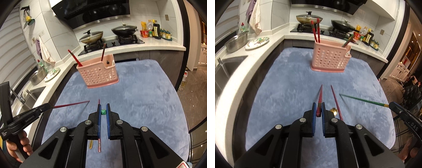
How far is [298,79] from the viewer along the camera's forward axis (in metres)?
0.338

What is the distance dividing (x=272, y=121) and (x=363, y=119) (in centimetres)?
34.4

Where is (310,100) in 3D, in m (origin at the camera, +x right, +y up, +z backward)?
(-0.029, -0.061, -0.287)

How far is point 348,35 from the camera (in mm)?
873

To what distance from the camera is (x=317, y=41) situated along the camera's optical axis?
12.38 inches

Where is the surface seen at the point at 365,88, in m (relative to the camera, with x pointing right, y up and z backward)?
(0.259, -0.025, -0.382)

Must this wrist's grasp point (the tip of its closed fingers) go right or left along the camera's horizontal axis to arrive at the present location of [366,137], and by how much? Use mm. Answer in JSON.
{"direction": "right", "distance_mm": 45}

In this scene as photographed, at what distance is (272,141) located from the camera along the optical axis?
0.045 meters

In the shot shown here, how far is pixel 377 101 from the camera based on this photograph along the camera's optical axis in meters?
0.337

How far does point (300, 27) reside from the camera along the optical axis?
2.452 ft

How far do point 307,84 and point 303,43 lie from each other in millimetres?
511

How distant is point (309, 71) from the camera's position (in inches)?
15.06

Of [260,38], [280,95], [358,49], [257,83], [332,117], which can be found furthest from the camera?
[358,49]

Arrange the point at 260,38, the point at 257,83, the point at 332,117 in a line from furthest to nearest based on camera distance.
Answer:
1. the point at 260,38
2. the point at 257,83
3. the point at 332,117

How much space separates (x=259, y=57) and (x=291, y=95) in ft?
0.888

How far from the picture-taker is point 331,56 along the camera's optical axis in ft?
1.101

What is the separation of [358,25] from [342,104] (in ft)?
4.300

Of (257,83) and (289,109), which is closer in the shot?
(289,109)

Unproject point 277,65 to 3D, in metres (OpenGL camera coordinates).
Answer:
(-0.217, 0.097, -0.373)

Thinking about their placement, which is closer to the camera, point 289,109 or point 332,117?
point 332,117

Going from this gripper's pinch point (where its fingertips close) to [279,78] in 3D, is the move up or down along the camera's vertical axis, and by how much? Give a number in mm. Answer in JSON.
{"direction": "up", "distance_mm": 59}

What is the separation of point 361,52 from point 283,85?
82.5 centimetres

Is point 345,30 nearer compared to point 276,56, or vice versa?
point 276,56

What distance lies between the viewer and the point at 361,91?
0.362m

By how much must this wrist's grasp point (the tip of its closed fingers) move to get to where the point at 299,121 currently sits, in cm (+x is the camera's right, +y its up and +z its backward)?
(-2.0, -0.5, 5.5)

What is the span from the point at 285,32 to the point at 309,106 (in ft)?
2.492

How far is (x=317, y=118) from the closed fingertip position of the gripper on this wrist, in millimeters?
143
